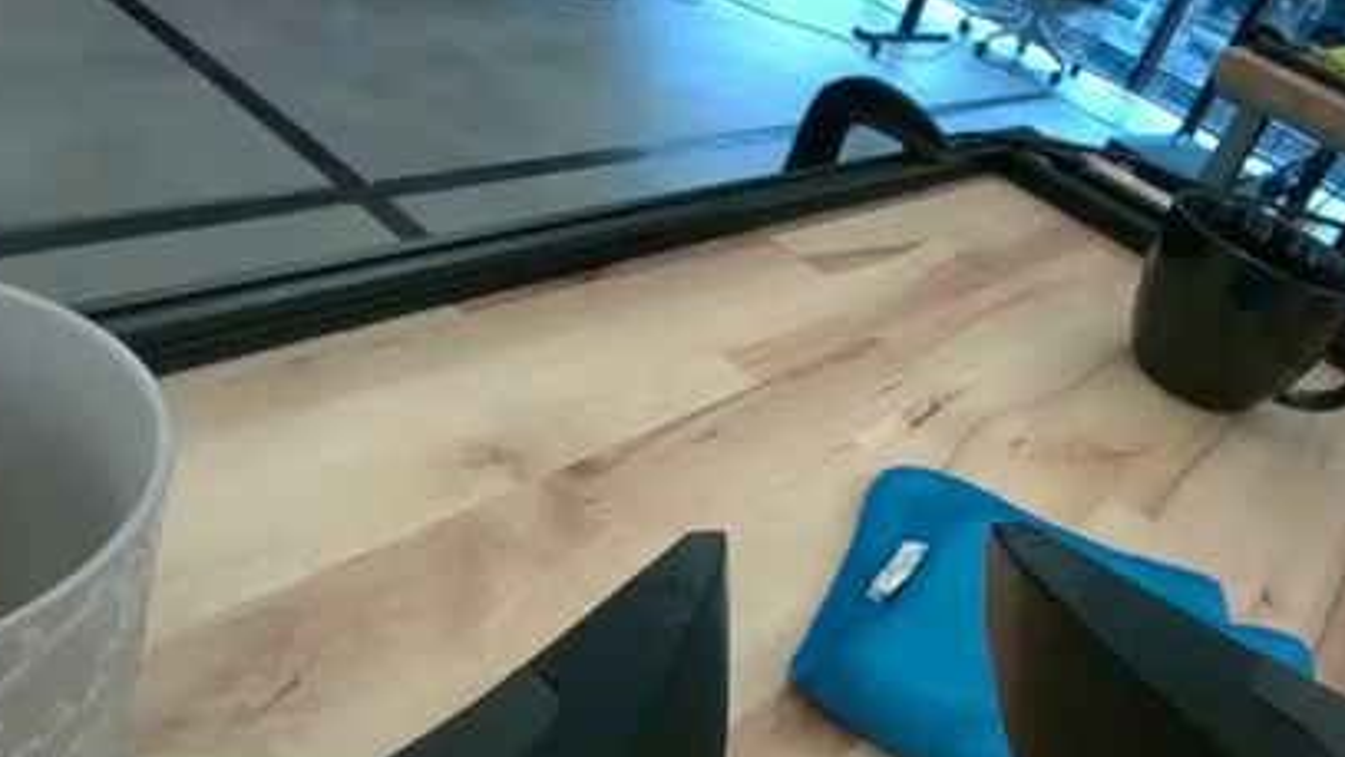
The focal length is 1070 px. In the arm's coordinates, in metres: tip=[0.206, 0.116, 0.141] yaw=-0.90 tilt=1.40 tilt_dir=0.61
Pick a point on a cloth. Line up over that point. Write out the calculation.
Cloth: pixel (893, 669)
Going straight down, the gripper lands: below the image
Error right in the image ≈ 0.083 m
Error up in the image ≈ 0.143 m
Image right, in the arm's axes = (cos(yaw), sin(yaw)) = (cos(-0.90), sin(-0.90)) = (0.622, -0.783)
Image up, in the arm's axes = (-sin(yaw), cos(yaw)) = (0.783, 0.622)
Move = error right × image right + error up × image up = 0.083 × (0.622, -0.783) + 0.143 × (0.783, 0.622) = (0.164, 0.024) m
New position = tip + move = (0.206, 0.116) + (0.164, 0.024) = (0.370, 0.140) m
Length of the move = √(0.164² + 0.024²) = 0.166 m
Lined up before moving (within 0.02 m)? 0.166 ≥ 0.02, so no
